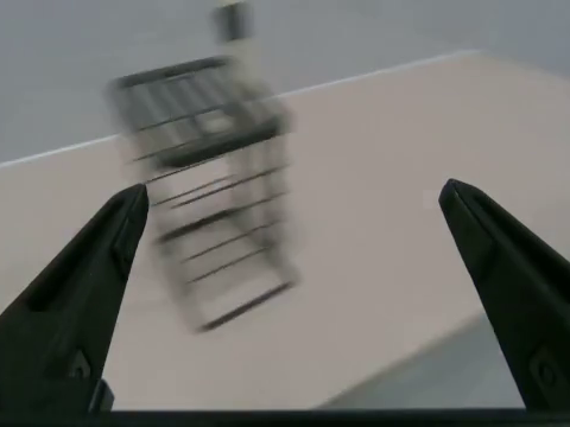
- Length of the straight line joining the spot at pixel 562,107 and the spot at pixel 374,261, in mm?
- About 545 millimeters
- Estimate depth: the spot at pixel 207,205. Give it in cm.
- About 49.4 centimeters
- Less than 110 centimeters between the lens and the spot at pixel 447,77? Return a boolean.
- True
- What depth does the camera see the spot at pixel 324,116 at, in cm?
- About 68.3 centimeters
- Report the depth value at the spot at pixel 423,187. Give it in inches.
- About 20.2 inches
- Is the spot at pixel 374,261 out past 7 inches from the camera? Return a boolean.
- True
